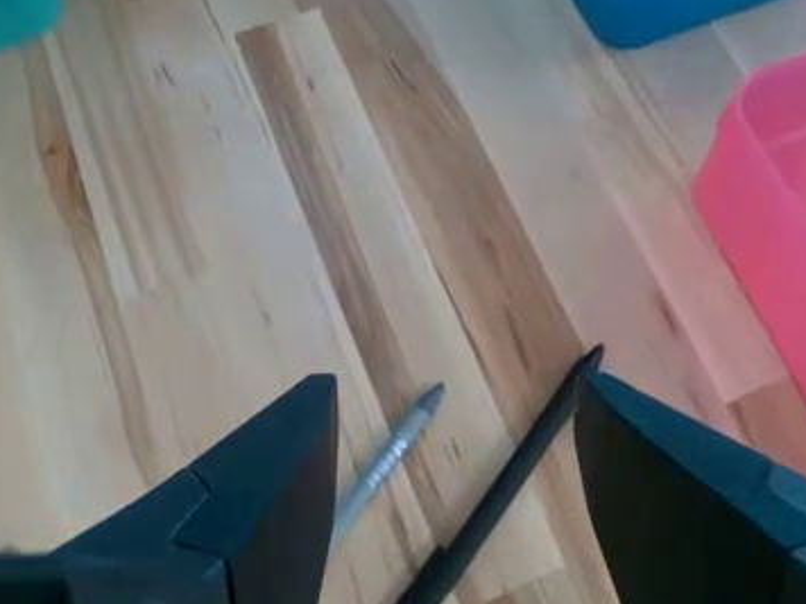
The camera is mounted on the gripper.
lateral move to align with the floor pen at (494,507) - Right 2.6 cm
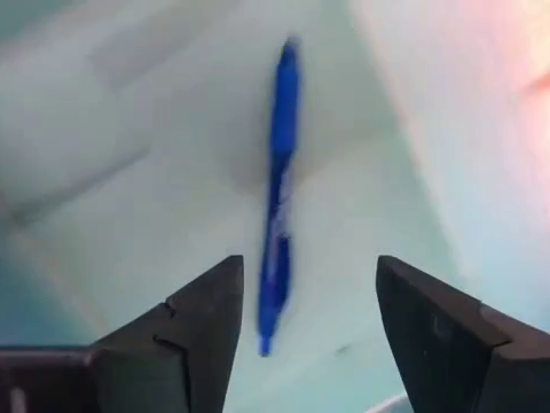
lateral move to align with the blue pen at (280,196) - Left 1.2 cm
